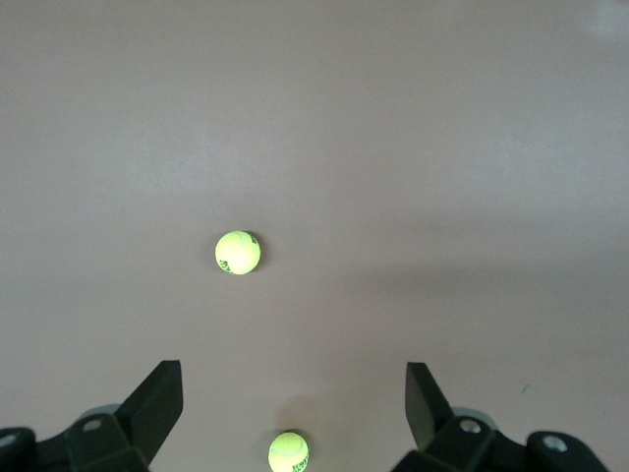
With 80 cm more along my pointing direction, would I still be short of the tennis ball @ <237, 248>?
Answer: No
